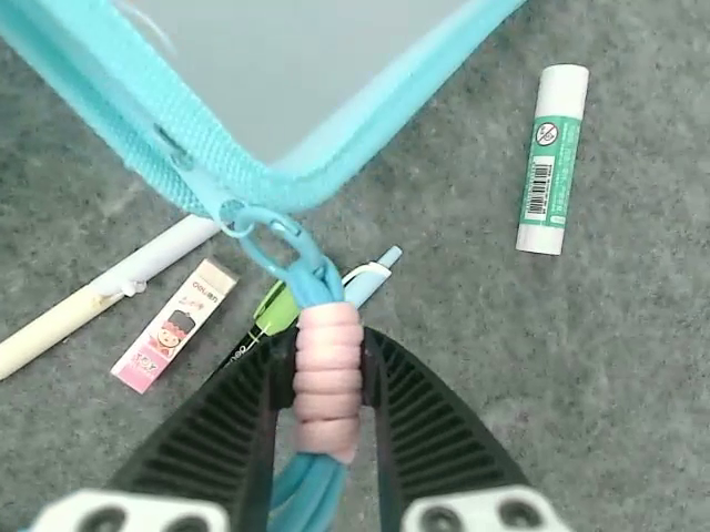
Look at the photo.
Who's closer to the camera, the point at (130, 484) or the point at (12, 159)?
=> The point at (130, 484)
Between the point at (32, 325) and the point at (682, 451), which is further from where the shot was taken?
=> The point at (682, 451)
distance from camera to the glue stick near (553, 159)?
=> Approx. 9 inches
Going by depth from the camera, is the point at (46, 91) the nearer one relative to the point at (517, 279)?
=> Yes
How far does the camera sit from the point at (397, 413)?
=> Approx. 4 inches
